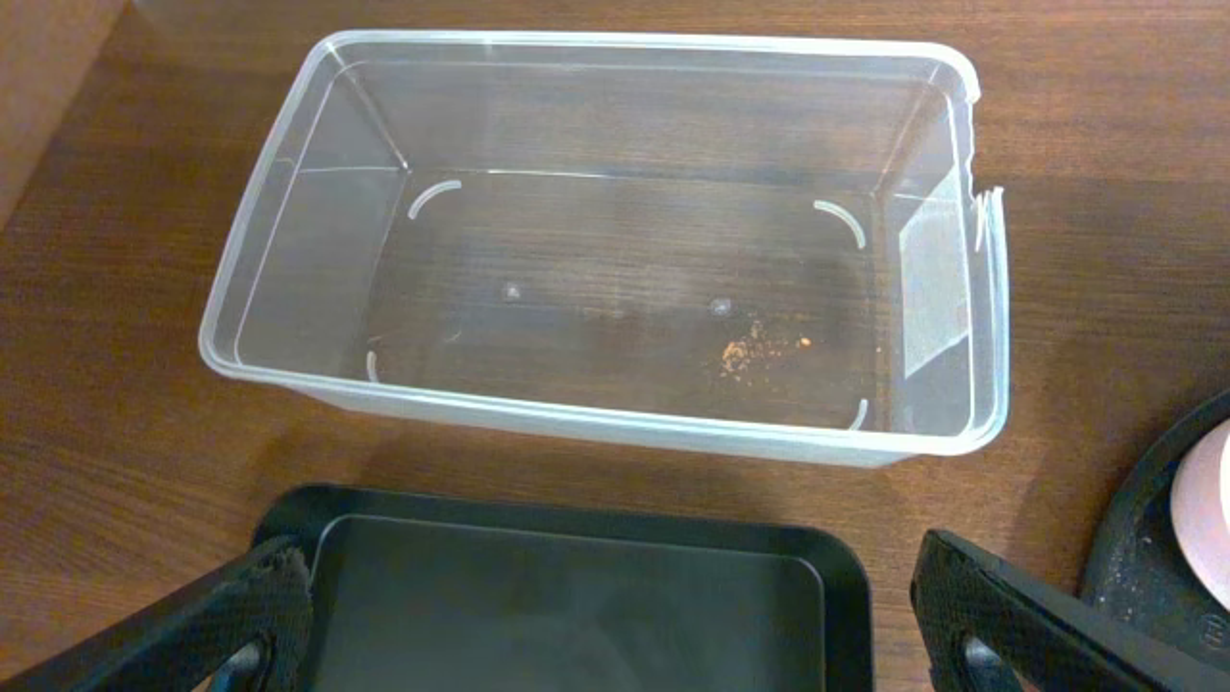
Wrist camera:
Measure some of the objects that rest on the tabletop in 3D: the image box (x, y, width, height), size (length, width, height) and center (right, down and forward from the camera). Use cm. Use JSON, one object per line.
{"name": "clear plastic container", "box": [200, 31, 809, 434], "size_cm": [31.6, 18.7, 9.8], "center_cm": [-0.3, -4.2, 30.7]}

